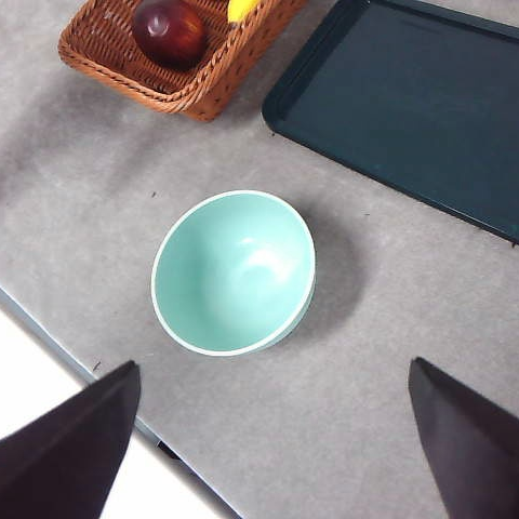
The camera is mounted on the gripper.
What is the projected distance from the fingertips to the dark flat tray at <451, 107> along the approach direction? 0.296 metres
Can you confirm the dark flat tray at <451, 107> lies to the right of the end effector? yes
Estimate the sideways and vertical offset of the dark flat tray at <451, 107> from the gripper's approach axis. 0.138 metres right / 0.043 metres up
